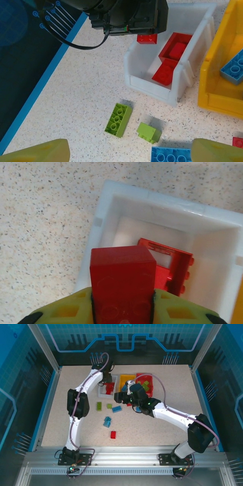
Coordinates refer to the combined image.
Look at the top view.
Determine how far the end effector tips are from the long green brick @ <118, 119>. -> Around 24.9 centimetres
Determine how far the end effector tips are from the little green brick @ <149, 132>. -> Around 18.9 centimetres
Determine how far the end effector tips are from the flat blue brick @ <170, 158>. -> Around 18.7 centimetres
Determine how far the end effector tips are from the yellow bin @ <219, 96>. -> Around 19.2 centimetres
